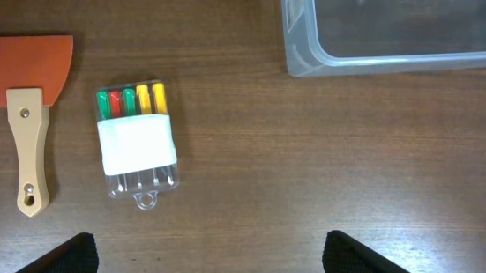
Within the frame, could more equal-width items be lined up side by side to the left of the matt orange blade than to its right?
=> No.
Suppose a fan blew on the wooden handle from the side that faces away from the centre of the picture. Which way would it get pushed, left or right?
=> Right.
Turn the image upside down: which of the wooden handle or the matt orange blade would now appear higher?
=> The wooden handle.
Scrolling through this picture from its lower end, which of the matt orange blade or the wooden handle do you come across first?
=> The wooden handle.
